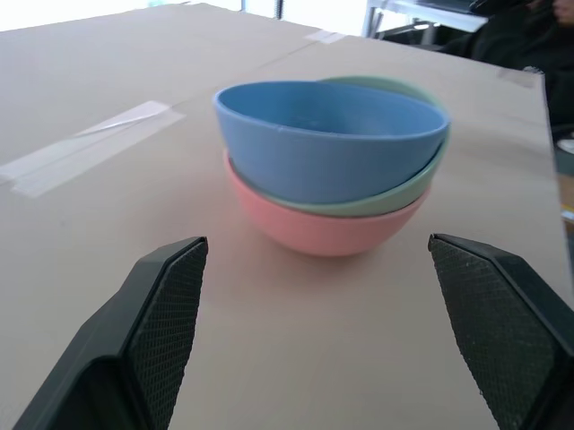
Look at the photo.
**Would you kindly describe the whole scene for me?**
A nested stack of three bowls sits on a pale tabletop, with a tilted blue one on top, a green one in the middle and a pink one at the bottom. Two dark gripper fingers reach in from the lower corners, and strips of tape are stuck to the table. The background is blurry, with bright light at the top.

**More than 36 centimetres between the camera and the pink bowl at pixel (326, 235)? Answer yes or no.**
no

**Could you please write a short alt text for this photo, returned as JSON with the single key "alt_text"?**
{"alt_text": "Stacked blue, green and pink bowls on a table, seen between two dark gripper fingers"}

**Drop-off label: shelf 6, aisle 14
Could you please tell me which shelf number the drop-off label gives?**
Shelf 6

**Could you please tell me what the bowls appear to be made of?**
Smooth plastic, by the look of it

